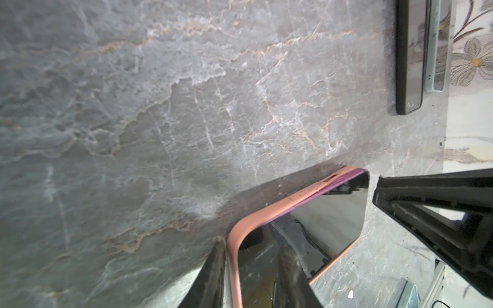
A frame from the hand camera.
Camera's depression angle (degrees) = 58
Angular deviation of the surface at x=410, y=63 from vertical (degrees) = 88
